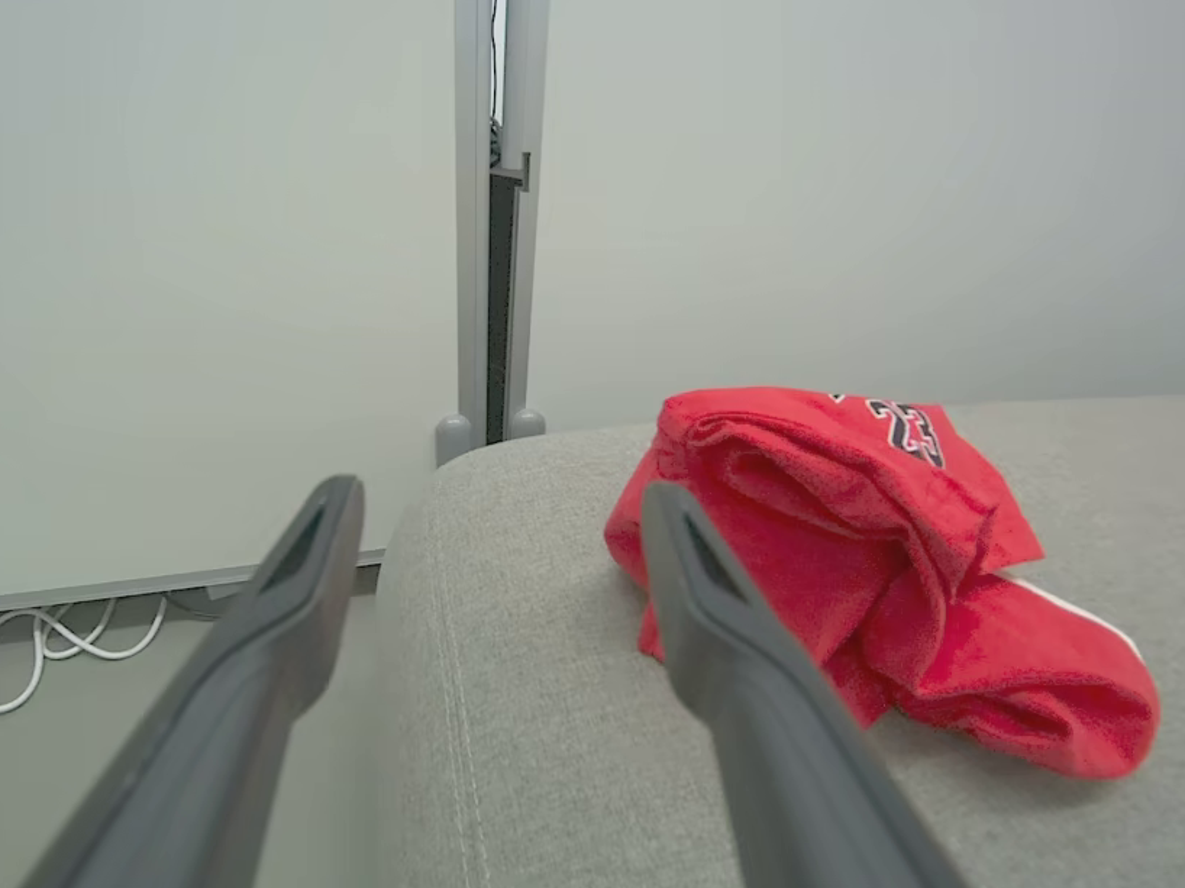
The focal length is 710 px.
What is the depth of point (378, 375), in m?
0.713
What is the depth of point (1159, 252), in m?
0.835
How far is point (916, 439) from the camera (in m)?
0.234
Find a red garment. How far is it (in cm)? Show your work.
Pixel: (865, 514)
Edge pixels: (661, 416), (1155, 724)
Size in the image = √((1155 − 661)² + (724 − 416)²) = 582 px
Physical size ≈ 18.2 cm
Depth = focal length × physical size / size in the image = 710 × 18.2 / 582 = 22.2 cm
